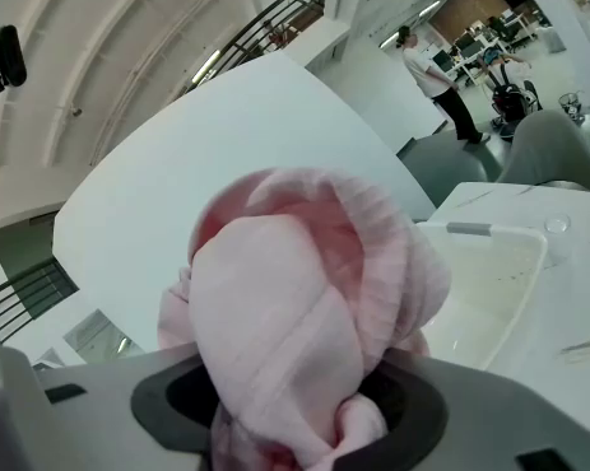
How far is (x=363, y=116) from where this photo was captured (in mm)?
3925

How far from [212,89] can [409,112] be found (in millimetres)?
4444

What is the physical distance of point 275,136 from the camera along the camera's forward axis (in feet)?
4.720

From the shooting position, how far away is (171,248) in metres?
1.761

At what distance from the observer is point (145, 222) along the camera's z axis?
1702 millimetres

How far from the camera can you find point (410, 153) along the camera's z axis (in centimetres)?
355.2

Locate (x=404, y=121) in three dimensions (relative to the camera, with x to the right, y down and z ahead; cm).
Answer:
(254.1, -265.8, 381.9)

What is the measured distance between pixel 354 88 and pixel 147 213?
4.751m

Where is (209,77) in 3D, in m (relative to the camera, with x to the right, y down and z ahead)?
(-1.550, -2.972, 2.845)

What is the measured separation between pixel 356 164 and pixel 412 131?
3.784 metres

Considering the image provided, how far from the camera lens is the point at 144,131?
1462 millimetres

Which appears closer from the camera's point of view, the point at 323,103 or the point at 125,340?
the point at 323,103

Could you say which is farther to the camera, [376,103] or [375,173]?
[376,103]

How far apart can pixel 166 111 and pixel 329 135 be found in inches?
58.71

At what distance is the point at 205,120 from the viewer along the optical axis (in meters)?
1.425

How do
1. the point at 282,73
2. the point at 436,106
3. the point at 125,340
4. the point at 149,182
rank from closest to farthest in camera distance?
the point at 282,73 → the point at 149,182 → the point at 436,106 → the point at 125,340

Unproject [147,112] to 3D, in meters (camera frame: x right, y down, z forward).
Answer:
(-4.533, -3.893, 4.531)

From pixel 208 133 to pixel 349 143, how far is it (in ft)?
3.831

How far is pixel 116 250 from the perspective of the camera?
5.972 ft

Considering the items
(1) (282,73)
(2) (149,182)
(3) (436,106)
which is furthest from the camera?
(3) (436,106)

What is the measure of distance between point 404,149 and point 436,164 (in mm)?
1850

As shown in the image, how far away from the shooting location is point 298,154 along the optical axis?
4.808 feet

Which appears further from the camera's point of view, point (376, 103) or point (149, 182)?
point (376, 103)
